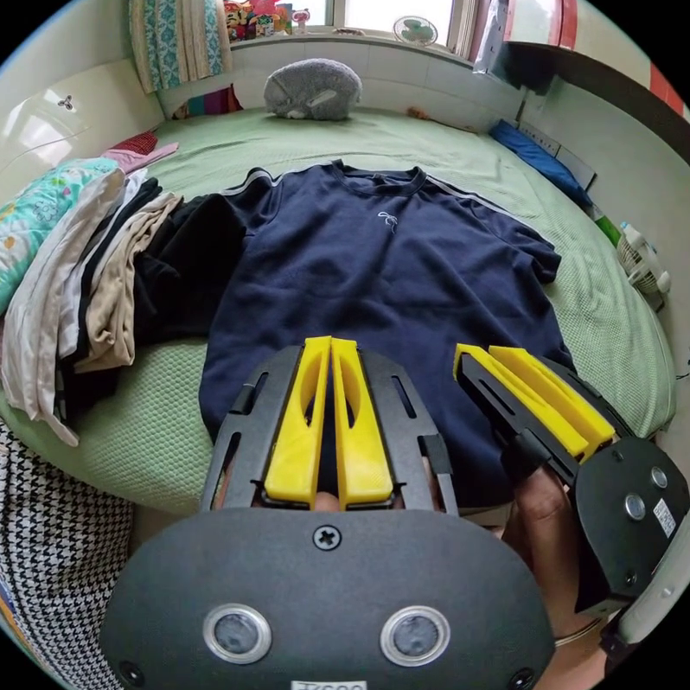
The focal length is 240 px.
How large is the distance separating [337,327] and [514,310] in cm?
30.9

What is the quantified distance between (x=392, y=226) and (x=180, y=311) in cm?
40.3

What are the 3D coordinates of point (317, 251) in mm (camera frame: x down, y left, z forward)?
(-158, 45, 390)

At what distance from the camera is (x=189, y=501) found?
0.242 meters

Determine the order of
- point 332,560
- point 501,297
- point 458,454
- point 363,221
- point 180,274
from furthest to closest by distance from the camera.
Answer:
point 363,221, point 501,297, point 180,274, point 458,454, point 332,560

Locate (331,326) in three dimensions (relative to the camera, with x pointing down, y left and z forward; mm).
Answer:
(-26, 18, 334)

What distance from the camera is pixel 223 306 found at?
314 mm

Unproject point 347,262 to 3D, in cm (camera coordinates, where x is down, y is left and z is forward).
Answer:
(-13.4, -0.4, 38.3)

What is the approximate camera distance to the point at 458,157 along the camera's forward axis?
79.4cm

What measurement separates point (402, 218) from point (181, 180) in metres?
0.718

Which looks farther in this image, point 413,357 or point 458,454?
point 413,357

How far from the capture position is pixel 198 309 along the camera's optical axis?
0.322 m

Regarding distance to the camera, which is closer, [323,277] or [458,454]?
[458,454]

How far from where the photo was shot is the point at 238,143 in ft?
2.378

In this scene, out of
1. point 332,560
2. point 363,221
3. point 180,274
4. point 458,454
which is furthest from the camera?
point 363,221

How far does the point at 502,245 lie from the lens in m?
0.423

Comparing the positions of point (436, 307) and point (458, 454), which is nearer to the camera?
point (458, 454)

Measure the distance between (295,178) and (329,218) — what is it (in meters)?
0.163

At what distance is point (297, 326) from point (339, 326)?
2.26 inches

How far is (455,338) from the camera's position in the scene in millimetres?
343

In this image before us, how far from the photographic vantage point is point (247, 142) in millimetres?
731

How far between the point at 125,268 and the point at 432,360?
1.547ft

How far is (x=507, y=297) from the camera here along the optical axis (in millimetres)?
377
